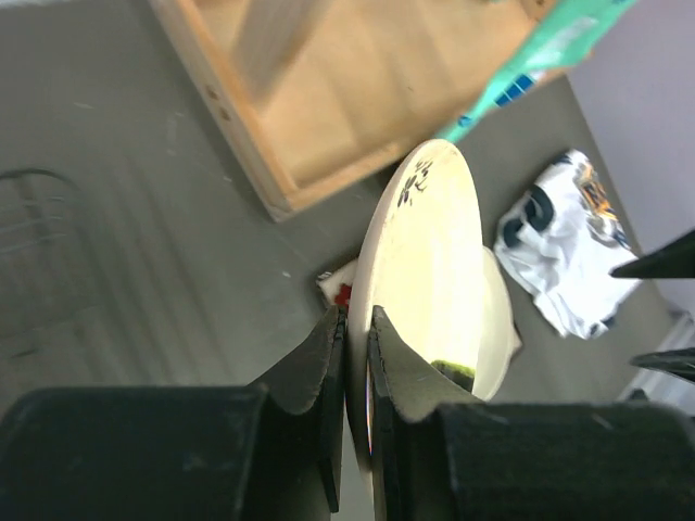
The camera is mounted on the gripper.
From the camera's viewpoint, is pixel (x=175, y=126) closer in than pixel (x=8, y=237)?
no
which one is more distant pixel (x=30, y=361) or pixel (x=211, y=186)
pixel (x=211, y=186)
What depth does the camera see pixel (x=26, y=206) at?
32.8 centimeters
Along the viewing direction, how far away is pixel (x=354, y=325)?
12.1 centimeters
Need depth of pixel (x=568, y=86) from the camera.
68.6 centimeters
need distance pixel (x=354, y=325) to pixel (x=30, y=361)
31.7 centimeters
